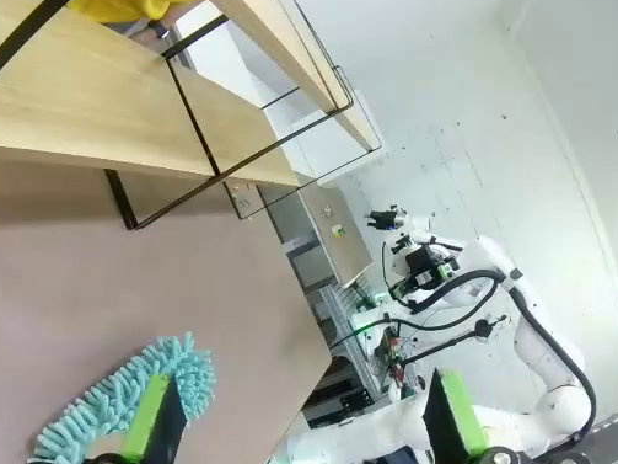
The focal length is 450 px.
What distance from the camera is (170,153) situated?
1.574 ft

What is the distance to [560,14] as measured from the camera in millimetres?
2232

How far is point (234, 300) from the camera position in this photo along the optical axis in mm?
808

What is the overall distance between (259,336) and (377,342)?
1.379 m

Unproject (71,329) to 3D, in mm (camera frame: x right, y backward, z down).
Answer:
(-257, -428, 102)

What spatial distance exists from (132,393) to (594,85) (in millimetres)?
2926

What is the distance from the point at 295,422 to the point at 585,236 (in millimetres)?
3159

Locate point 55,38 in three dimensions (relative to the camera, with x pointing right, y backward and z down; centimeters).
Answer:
(-24.0, -35.2, -19.0)

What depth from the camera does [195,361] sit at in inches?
22.78

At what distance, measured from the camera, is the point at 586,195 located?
3131mm

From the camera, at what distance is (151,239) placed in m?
0.651

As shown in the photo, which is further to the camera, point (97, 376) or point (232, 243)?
point (232, 243)

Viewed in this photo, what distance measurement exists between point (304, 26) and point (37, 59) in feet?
1.096

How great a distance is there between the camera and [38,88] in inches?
12.06

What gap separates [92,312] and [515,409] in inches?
147.08

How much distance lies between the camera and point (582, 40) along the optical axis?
7.041ft

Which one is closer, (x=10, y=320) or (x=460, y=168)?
(x=10, y=320)

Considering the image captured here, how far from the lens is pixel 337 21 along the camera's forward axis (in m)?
2.667

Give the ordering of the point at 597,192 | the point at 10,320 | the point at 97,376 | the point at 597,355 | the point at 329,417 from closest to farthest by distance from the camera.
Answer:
1. the point at 10,320
2. the point at 97,376
3. the point at 329,417
4. the point at 597,192
5. the point at 597,355

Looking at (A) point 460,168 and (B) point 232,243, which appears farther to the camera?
(A) point 460,168

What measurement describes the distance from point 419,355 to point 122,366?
2.404 m

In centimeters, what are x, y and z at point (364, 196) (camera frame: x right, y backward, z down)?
(44.8, -359.5, -29.1)

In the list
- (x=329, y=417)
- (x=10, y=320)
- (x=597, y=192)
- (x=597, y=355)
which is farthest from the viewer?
(x=597, y=355)
